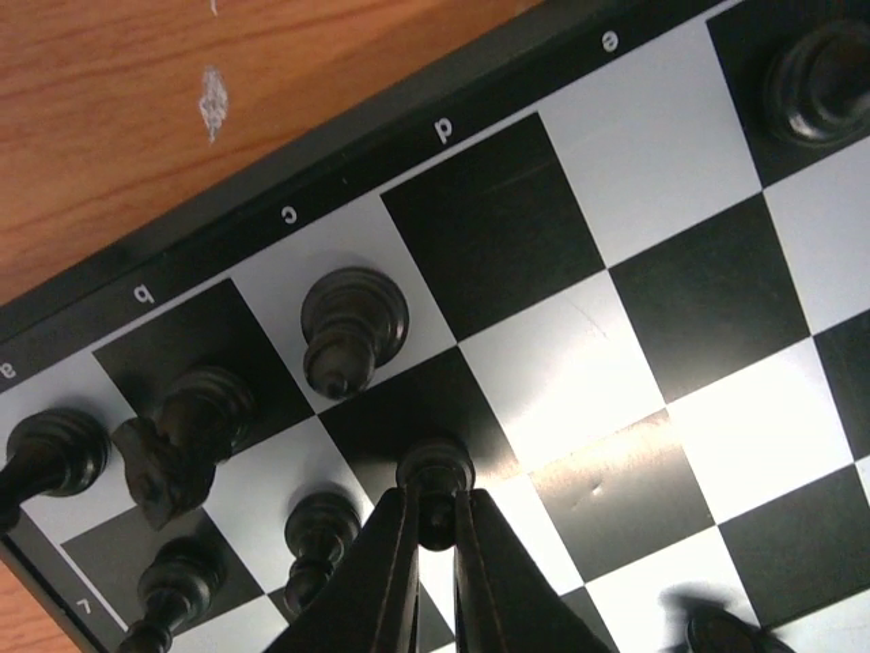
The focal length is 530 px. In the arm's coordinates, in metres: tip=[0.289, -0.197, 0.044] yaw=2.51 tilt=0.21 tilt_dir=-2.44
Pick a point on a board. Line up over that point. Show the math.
Board: pixel (630, 271)
Where the gripper would land: (438, 522)
Error right in the picture ≈ 0.038 m
Error up in the picture ≈ 0.044 m
Picture right, in the arm's axes = (cos(yaw), sin(yaw)) = (cos(2.51), sin(2.51)) = (-0.807, 0.590)
Picture up, in the arm's axes = (-sin(yaw), cos(yaw)) = (-0.590, -0.807)
Move = error right · picture right + error up · picture up = 0.038 · (-0.807, 0.590) + 0.044 · (-0.590, -0.807) = (-0.057, -0.013) m
Target = tip + move = (0.289, -0.197) + (-0.057, -0.013) = (0.232, -0.210) m
Distance to move = √((-0.057)² + (-0.013)²) = 0.058 m
Lined up before the move (within 0.02 m)? 0.058 ≥ 0.02, so no
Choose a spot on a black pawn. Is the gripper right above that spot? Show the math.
Black pawn: pixel (180, 585)
Where the gripper would land: (438, 522)
Error right in the picture ≈ -0.052 m
Error up in the picture ≈ -0.018 m
Picture right, in the arm's axes = (cos(yaw), sin(yaw)) = (cos(2.51), sin(2.51)) = (-0.807, 0.590)
Picture up, in the arm's axes = (-sin(yaw), cos(yaw)) = (-0.590, -0.807)
Move = error right · picture right + error up · picture up = -0.052 · (-0.807, 0.590) + (-0.018) · (-0.590, -0.807) = (0.053, -0.016) m
Target = tip + move = (0.289, -0.197) + (0.053, -0.016) = (0.342, -0.213) m
Distance to move = √(0.053² + (-0.016)²) = 0.055 m
Lined up (within 0.02 m)? 0.055 ≥ 0.02, so no
